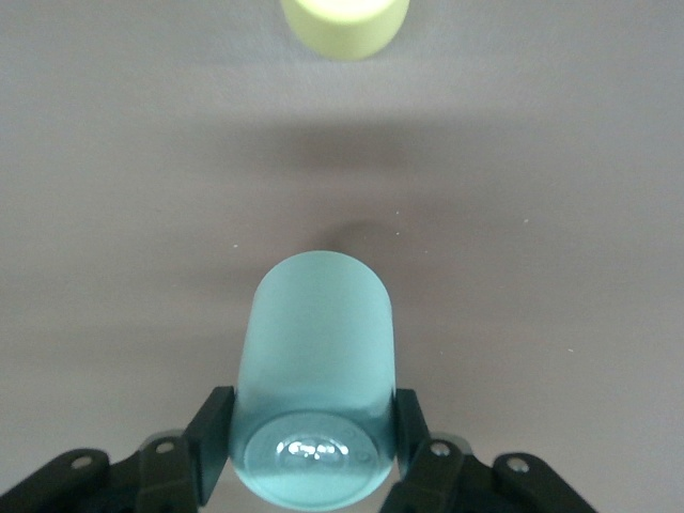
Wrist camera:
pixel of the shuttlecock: No shuttlecock in this image.
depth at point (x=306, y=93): 25.8 centimetres.
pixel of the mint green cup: (x=319, y=364)
